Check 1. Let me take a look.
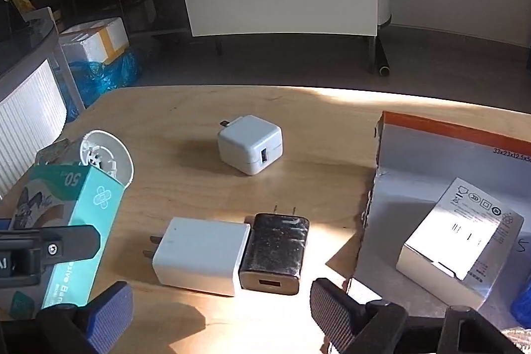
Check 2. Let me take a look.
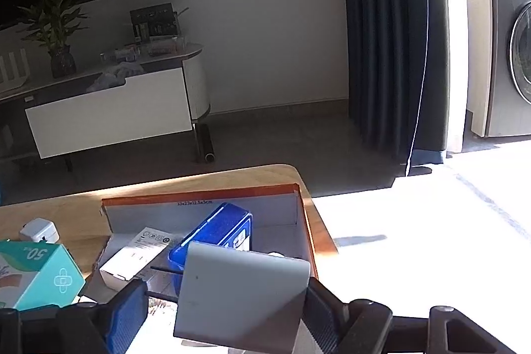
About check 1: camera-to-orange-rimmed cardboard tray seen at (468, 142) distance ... 0.211 meters
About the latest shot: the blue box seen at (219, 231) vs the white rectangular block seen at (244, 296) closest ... the white rectangular block
